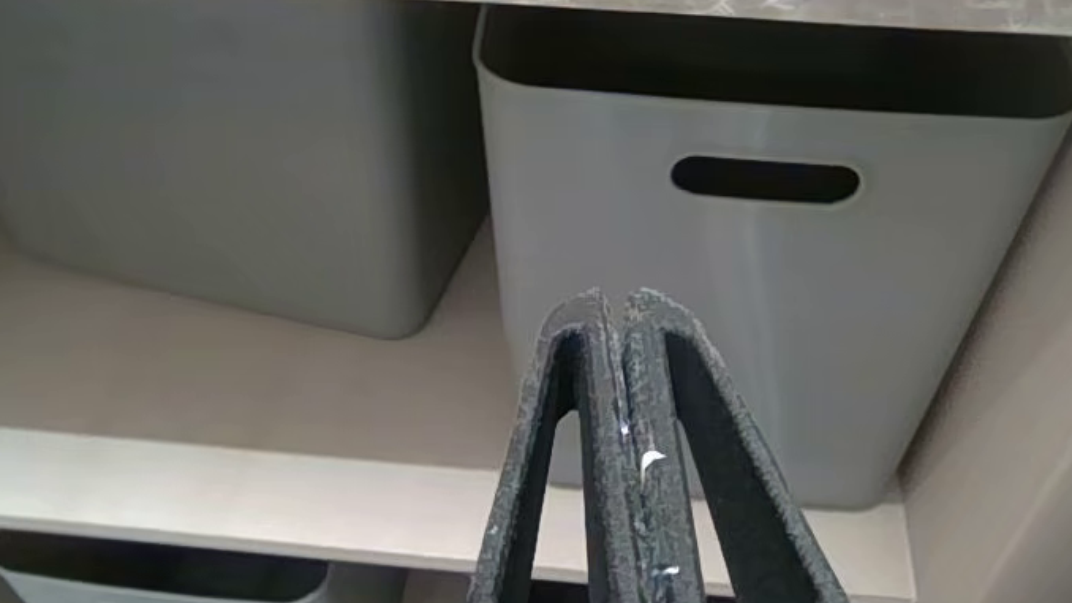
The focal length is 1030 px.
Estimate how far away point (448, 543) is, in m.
0.632
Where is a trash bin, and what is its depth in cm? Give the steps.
Pixel: (778, 170)
Endpoints: (496, 246), (992, 275)
Size in the image = √((992 − 496)² + (275 − 246)²) = 497 px
Actual size ≈ 23.4 cm
Distance from the camera = focal length × actual size ÷ size in the image = 1030 × 23.4 ÷ 497 = 48.5 cm
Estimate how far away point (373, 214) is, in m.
0.650
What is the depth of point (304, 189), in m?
0.645
